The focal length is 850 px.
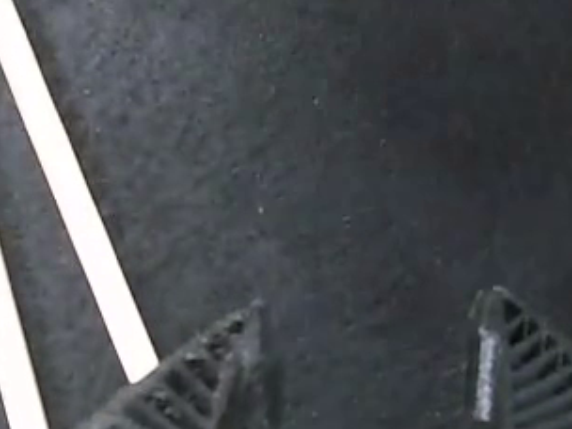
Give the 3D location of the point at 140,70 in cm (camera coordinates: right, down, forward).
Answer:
(-2.7, -2.7, 16.3)

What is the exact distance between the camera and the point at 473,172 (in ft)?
0.520

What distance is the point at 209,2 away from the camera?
0.535 feet

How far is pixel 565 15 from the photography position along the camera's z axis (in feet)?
0.526

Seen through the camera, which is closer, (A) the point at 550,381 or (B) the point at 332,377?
(A) the point at 550,381

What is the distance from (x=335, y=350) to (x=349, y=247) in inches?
0.76

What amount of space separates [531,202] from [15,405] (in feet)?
0.331

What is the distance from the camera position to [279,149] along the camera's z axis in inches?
6.31

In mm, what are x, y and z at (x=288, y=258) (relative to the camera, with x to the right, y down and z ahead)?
(1, 8, 158)

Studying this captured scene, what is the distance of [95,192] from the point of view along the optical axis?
16.1cm

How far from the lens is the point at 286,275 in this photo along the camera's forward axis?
0.519ft

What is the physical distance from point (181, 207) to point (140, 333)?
24 mm

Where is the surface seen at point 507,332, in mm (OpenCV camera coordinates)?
(32, 17, 120)

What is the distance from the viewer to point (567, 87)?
0.159m

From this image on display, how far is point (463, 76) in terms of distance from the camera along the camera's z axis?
0.160 meters

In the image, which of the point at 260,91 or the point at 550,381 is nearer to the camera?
the point at 550,381

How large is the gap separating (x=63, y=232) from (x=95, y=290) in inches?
0.48

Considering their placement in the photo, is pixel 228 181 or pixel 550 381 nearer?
pixel 550 381

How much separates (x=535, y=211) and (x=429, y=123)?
2.6 cm

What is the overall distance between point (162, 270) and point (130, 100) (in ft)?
0.105

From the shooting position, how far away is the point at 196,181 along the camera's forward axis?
161mm
